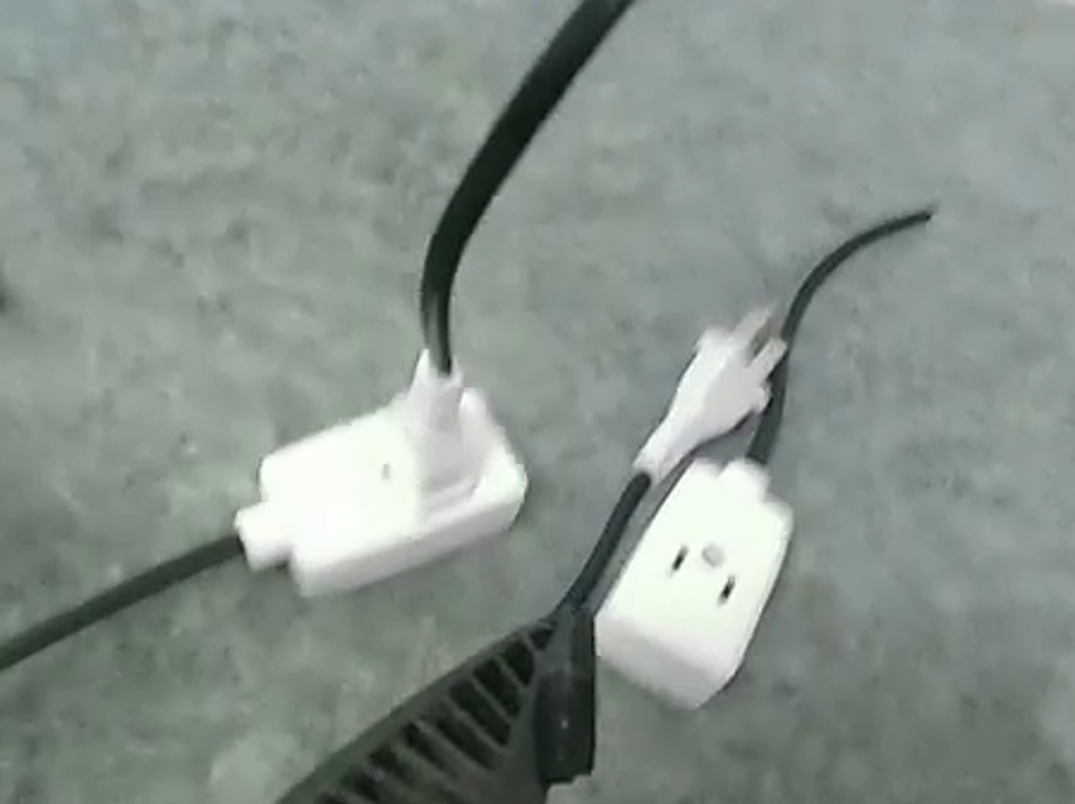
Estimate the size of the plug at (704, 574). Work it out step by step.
Physical size ~ 5.9 cm
Edges: (644, 685), (761, 470)
Apparent size = sqrt((761 - 644)**2 + (685 - 470)**2) = 245 px
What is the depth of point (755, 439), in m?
0.283
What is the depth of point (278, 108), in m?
0.297
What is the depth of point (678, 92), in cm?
35.4
